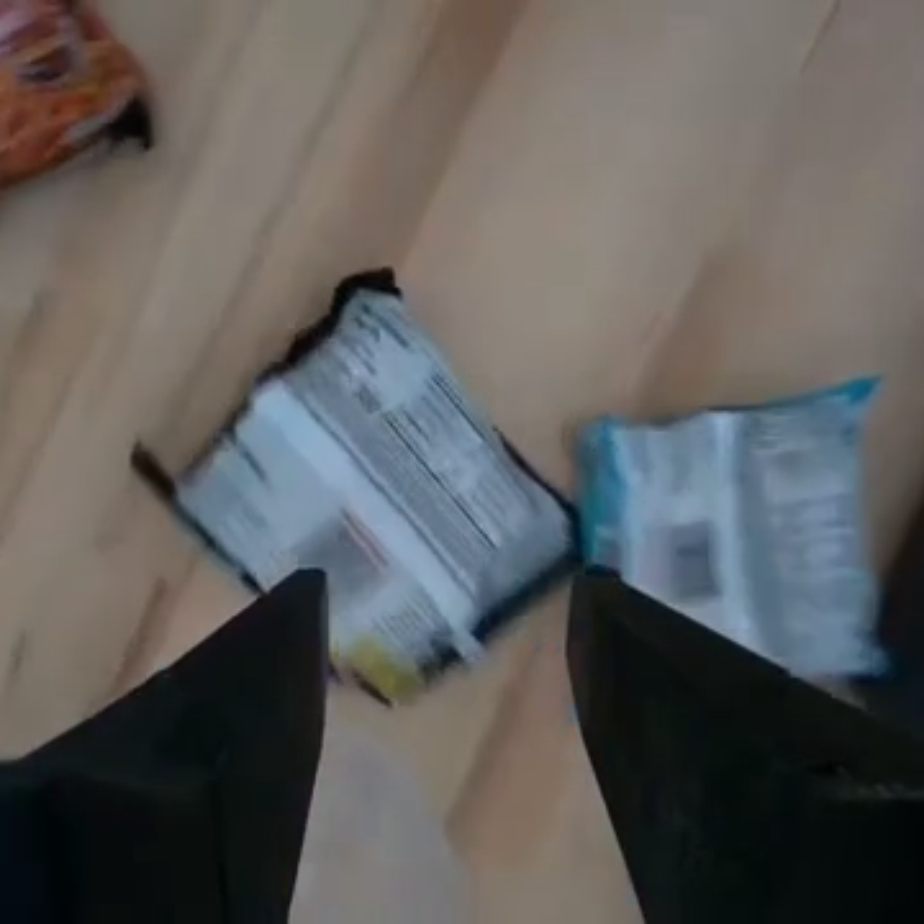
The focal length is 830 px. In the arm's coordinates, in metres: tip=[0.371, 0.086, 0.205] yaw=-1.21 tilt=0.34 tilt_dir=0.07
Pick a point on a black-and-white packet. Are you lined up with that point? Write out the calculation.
Black-and-white packet: pixel (368, 496)
Going straight down, the gripper lands at: (367, 517)
Offset right in the picture ≈ 0.000 m
Offset up in the picture ≈ 0.008 m
Picture right, in the arm's axes = (cos(yaw), sin(yaw)) = (cos(-1.21), sin(-1.21)) = (0.353, -0.936)
Picture up, in the arm's axes = (-sin(yaw), cos(yaw)) = (0.936, 0.353)
Move = offset right * picture right + offset up * picture up = 0.000 * (0.353, -0.936) + 0.008 * (0.936, 0.353) = (0.007, 0.003) m
Target = tip + move = (0.371, 0.086) + (0.007, 0.003) = (0.378, 0.089) m
Length of the move = sqrt(0.007^2 + 0.003^2) = 0.008 m
Lined up (within 0.02 m)? 0.008 < 0.02, so yes
